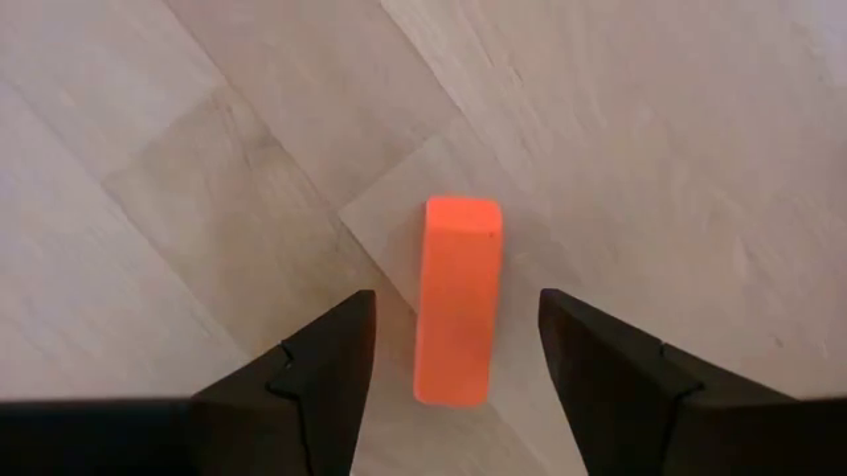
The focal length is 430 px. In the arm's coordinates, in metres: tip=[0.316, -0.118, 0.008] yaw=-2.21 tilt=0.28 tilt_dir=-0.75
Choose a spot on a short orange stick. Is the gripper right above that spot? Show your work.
Short orange stick: at (459, 300)
Spot straight below the gripper: (460, 303)
Offset right in the image ~ 0.000 m
Offset up in the image ~ 0.001 m
Image right, in the arm's axes = (cos(yaw), sin(yaw)) = (cos(-2.21), sin(-2.21)) = (-0.597, -0.803)
Image up, in the arm's axes = (-sin(yaw), cos(yaw)) = (0.803, -0.597)
Move = offset right * image right + offset up * image up = 0.000 * (-0.597, -0.803) + 0.001 * (0.803, -0.597) = (0.001, -0.001) m
Goal = tip + move = (0.316, -0.118) + (0.001, -0.001) = (0.317, -0.119) m
Length of the move = sqrt(0.001**2 + (-0.001)**2) = 0.001 m
Lined up (within 0.02 m)? 0.001 < 0.02, so yes
